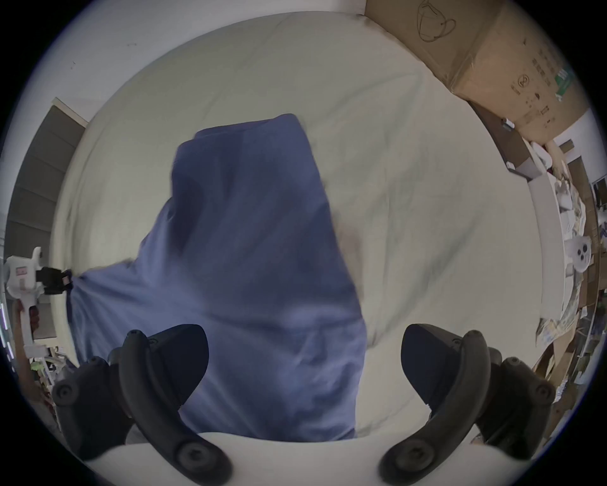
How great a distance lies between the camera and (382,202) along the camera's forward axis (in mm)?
144

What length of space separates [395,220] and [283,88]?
0.679ft

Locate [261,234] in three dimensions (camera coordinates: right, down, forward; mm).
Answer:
(-34, -7, 144)

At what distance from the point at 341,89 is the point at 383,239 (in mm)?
191

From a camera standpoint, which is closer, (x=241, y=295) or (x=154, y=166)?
(x=241, y=295)

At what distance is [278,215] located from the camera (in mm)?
145

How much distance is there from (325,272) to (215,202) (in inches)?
4.55

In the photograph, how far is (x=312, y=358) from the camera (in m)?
0.13

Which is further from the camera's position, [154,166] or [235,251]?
[154,166]

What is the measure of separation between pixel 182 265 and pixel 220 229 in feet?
0.17

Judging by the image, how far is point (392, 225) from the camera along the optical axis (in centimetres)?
14.1

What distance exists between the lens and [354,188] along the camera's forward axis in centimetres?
14.6

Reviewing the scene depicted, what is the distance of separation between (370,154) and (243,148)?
12.4 centimetres

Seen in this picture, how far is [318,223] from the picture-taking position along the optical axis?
143 mm

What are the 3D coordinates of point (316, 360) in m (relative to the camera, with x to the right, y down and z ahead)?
(0.010, 0.095, 0.126)

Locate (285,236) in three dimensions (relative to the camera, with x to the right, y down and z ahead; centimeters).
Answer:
(-1.4, -0.5, 14.3)

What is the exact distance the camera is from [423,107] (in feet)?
0.52

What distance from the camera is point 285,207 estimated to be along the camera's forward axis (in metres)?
0.15

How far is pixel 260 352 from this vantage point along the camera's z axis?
129 mm

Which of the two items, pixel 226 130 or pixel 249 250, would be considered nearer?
pixel 249 250

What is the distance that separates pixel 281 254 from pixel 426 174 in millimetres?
162
